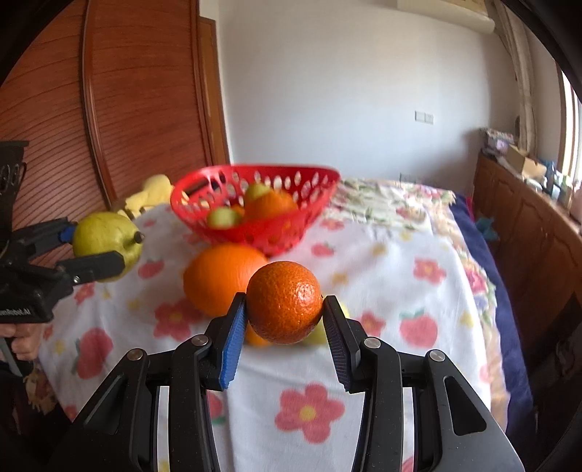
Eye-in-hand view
Operator: Report the point-to-point distance between the orange seen at 283,294 and the red perforated basket seen at 211,187. Give it in cm. Format: JSON
Robot: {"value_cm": 33}
Operator: how wide the orange seen at 283,294 is? Give it in cm. Format: JSON
Robot: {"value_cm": 4}
Operator: farther from camera: the orange seen at 283,294 or the red perforated basket? Format: JSON
Robot: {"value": "red perforated basket"}
Operator: Please report the distance between the lens and the yellow-green fruit seen at 104,231. Give it in cm. Format: JSON
Robot: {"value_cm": 12}
